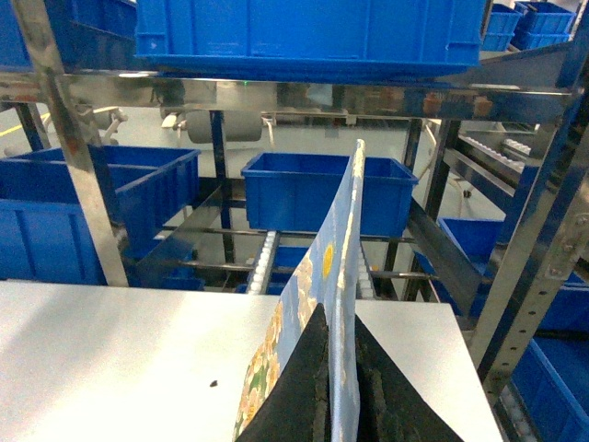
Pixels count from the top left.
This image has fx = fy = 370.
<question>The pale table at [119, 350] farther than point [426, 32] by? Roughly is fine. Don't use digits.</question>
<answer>one hundred seven millimetres</answer>
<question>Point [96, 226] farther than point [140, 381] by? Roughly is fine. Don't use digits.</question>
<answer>eighty-five millimetres</answer>
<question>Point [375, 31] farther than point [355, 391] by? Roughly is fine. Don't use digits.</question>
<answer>three hundred forty-two millimetres</answer>
